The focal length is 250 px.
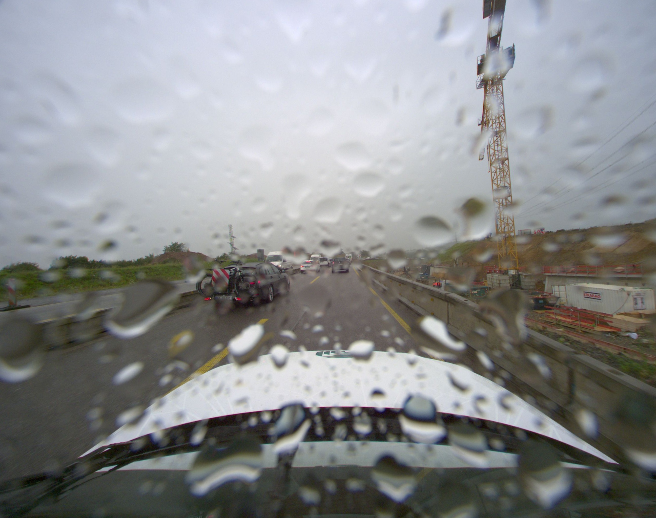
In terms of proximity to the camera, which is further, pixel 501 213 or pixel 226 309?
pixel 501 213

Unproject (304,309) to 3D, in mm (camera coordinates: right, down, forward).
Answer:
(-853, 1559, 7438)

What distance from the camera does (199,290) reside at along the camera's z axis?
666cm

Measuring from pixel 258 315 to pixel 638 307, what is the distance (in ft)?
109

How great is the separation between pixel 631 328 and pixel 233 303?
2907cm

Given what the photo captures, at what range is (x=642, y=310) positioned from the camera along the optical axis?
21.9 metres

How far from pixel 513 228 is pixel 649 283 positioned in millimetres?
13728

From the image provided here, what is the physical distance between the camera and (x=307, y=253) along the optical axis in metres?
25.4

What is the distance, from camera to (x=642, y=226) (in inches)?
2093

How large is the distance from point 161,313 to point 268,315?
2.75 m

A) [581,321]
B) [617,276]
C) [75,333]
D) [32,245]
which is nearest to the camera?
[75,333]

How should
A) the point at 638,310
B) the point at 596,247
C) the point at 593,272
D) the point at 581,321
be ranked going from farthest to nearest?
the point at 596,247, the point at 593,272, the point at 638,310, the point at 581,321

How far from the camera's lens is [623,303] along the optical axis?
22298mm

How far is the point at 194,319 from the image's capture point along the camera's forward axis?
21.3 feet

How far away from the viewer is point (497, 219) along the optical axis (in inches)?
1376

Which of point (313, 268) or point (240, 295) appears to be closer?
point (240, 295)

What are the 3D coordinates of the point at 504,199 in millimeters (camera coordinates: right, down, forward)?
(23370, -7823, 33466)

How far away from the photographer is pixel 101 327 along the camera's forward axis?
18.3 ft

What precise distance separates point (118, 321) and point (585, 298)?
1500 inches

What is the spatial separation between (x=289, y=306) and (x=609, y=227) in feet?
298

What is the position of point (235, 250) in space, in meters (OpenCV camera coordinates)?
(-2.78, -0.20, 7.01)

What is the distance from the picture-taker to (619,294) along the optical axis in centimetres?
2262
